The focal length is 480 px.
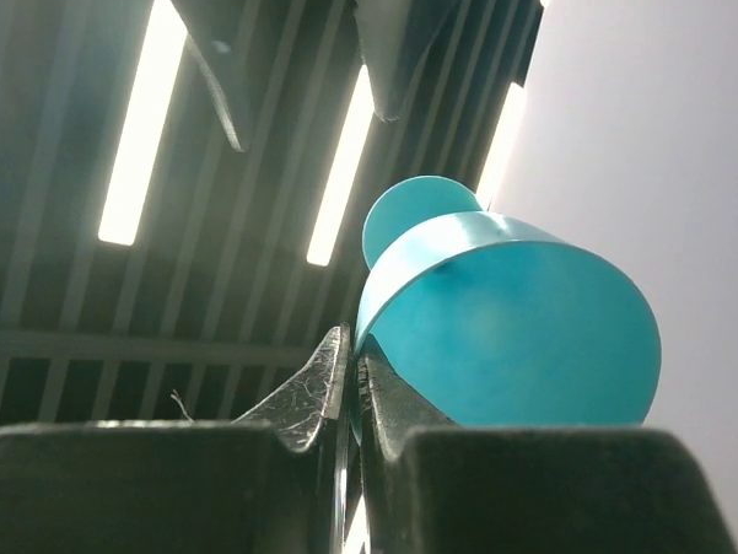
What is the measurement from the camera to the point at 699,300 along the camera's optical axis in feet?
1.795

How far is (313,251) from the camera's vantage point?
1977mm

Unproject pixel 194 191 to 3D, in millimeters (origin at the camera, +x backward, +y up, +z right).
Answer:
(-1609, 289, -587)

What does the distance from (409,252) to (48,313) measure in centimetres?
157.9

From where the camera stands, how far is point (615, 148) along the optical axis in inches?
25.46

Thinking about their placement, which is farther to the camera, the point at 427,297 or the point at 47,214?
the point at 47,214

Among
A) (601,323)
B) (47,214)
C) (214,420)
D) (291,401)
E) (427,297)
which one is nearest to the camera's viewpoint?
(291,401)

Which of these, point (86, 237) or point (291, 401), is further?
point (86, 237)

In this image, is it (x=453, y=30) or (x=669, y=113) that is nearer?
(x=669, y=113)

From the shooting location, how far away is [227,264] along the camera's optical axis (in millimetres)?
1749

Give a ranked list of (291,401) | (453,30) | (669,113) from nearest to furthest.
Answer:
(291,401) < (669,113) < (453,30)

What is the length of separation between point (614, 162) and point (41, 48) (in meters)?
1.403

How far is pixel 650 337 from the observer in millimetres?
132

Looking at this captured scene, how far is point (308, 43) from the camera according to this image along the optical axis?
5.769ft

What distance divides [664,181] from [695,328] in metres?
0.184

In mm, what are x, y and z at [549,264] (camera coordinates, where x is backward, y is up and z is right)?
(-155, 4, 58)

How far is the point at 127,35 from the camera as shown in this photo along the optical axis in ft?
4.459

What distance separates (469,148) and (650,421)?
195.5 cm

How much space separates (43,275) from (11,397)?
0.373 metres

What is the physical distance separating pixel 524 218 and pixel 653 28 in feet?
0.945

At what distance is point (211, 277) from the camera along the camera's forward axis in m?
1.721

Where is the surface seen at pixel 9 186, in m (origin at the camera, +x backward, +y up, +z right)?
(-1.256, 0.243, -0.961)

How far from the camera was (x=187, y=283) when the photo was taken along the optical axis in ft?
5.491
